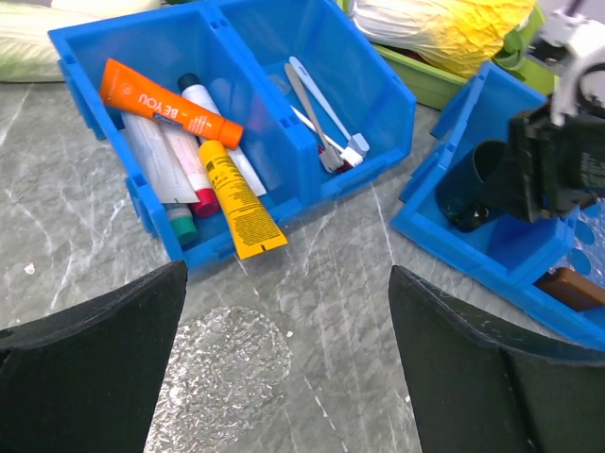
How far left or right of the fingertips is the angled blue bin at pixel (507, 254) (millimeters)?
249 mm right
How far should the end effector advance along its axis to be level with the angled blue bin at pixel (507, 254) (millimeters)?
177 mm
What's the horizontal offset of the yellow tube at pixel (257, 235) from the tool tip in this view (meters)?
0.036 m left
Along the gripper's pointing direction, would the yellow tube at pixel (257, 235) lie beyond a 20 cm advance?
no
